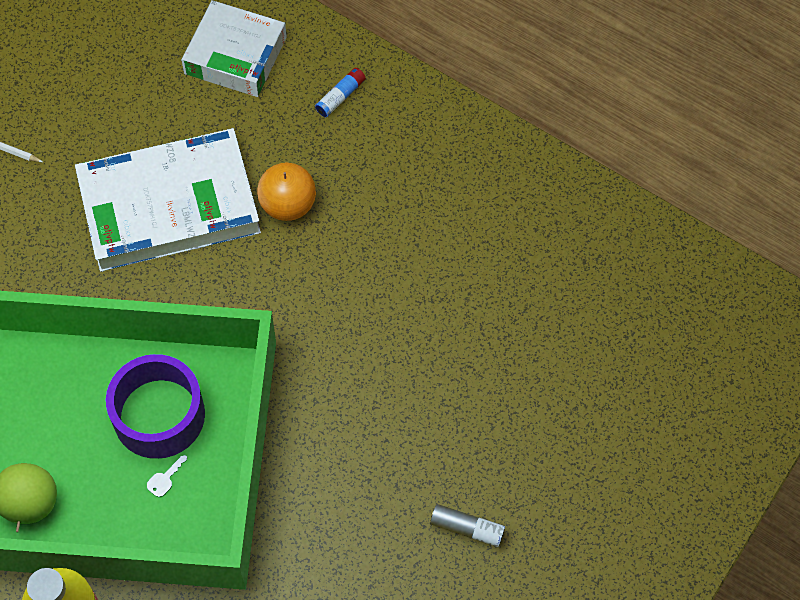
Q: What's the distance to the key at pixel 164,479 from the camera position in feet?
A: 5.0
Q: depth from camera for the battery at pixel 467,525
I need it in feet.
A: 4.9
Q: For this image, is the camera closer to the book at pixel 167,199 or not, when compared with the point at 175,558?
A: no
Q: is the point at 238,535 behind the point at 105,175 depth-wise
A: no
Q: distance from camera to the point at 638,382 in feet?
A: 5.2
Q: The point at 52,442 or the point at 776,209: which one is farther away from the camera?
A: point at 776,209
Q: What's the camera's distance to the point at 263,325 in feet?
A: 5.0
